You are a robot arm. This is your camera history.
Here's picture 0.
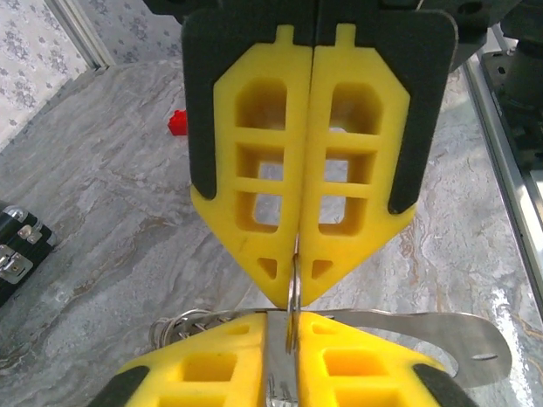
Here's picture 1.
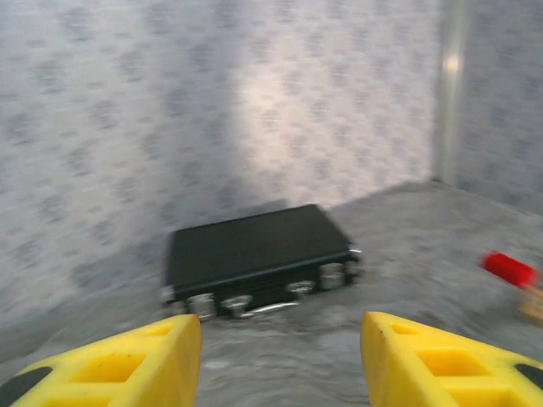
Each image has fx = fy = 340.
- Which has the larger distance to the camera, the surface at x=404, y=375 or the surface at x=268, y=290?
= surface at x=268, y=290
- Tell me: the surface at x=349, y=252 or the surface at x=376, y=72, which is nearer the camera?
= surface at x=349, y=252
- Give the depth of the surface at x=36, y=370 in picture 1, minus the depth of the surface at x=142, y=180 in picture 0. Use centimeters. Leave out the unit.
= -38
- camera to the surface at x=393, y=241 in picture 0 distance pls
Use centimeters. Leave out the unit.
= 30
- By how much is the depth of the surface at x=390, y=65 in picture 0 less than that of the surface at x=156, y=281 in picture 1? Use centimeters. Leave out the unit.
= 54
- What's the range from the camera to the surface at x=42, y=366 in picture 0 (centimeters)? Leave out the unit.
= 31
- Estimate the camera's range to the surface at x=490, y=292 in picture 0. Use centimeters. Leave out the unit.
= 26
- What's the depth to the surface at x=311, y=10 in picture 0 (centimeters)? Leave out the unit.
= 6
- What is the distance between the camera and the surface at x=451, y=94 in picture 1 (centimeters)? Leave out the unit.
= 84
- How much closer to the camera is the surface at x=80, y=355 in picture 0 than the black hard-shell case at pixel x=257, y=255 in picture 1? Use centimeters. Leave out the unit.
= 22
